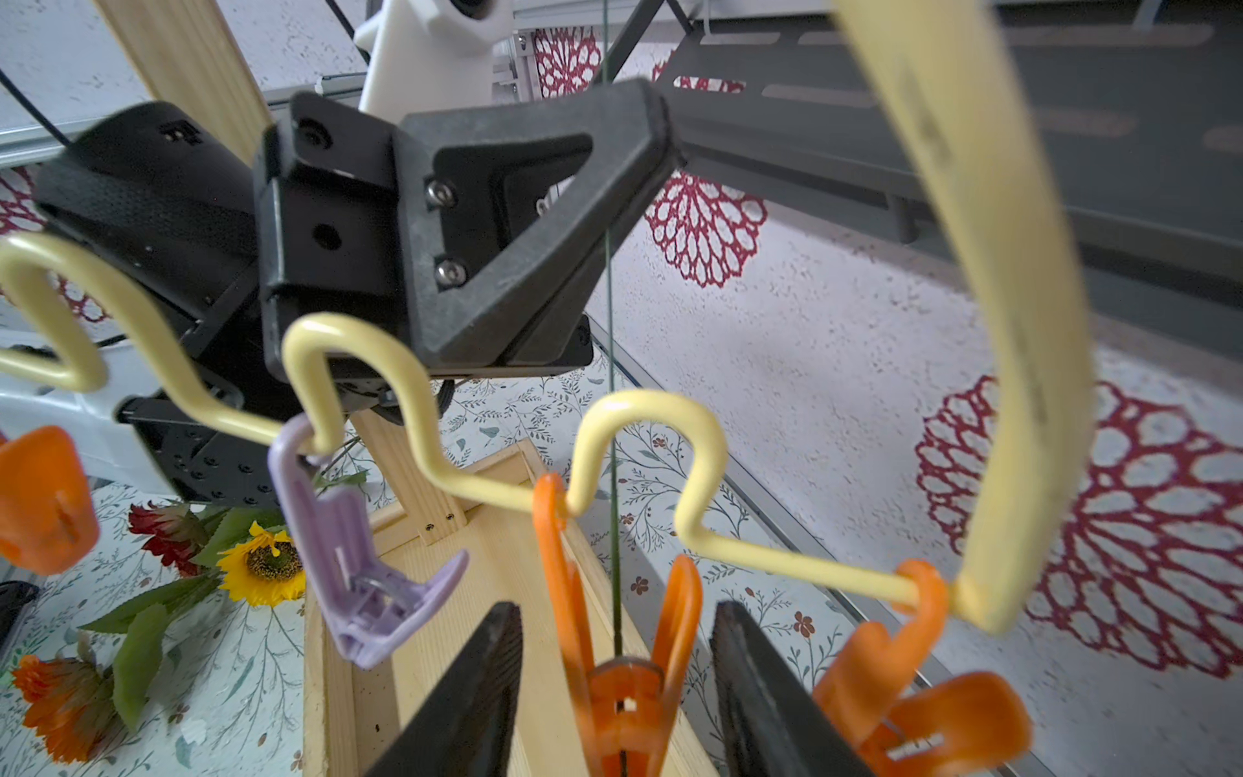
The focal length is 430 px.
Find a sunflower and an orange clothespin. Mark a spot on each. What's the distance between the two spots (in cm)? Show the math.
Sunflower: pixel (265, 578), depth ~ 44.3 cm
Orange clothespin: pixel (628, 691), depth ~ 8.9 cm
Difference across the image ~ 38.3 cm
Depth difference = 44.3 - 8.9 = 35.4 cm
Straight-line distance = sqrt(difference across the image**2 + depth difference**2) = sqrt(38.3**2 + 35.4**2) = 52.2 cm
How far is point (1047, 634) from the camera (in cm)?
29.1
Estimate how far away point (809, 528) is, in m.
0.467
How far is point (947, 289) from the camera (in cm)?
27.0
